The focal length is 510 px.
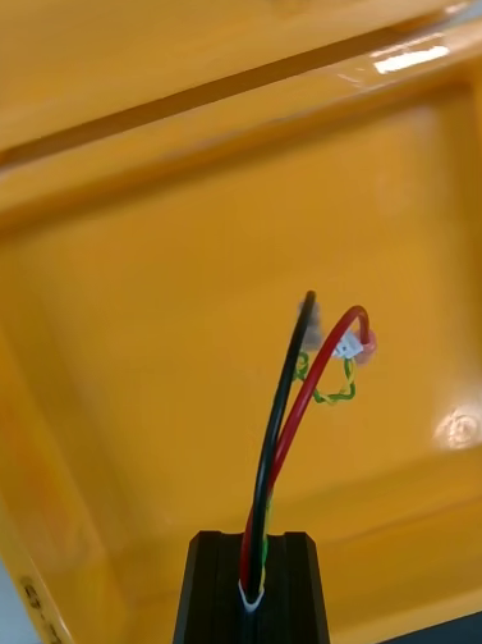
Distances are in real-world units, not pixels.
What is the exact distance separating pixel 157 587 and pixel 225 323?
19.5cm

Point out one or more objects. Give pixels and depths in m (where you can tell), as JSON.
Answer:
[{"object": "black cable", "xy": [280, 406]}, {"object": "yellow bin", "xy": [124, 314], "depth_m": 0.303}]

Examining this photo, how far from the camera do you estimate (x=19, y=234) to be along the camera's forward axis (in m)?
0.29

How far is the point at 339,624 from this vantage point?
302 mm

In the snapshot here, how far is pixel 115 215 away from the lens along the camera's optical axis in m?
0.29

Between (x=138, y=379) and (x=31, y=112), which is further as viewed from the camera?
(x=138, y=379)

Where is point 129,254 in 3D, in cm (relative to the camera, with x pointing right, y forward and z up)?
(-6.4, 29.3, 3.9)

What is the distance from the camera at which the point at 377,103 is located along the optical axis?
273mm

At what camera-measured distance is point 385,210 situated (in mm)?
292

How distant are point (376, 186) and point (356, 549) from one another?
240 mm

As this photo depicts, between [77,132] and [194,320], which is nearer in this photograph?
[77,132]

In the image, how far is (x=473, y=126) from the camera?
0.28 meters

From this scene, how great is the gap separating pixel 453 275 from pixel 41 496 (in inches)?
10.97

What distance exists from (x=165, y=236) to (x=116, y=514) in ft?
0.61

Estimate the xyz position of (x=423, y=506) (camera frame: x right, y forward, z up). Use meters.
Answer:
(0.126, 0.348, -0.127)

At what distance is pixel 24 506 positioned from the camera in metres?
0.28

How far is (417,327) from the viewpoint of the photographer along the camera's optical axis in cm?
31.3

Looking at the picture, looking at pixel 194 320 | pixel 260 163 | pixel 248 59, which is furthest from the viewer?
pixel 194 320
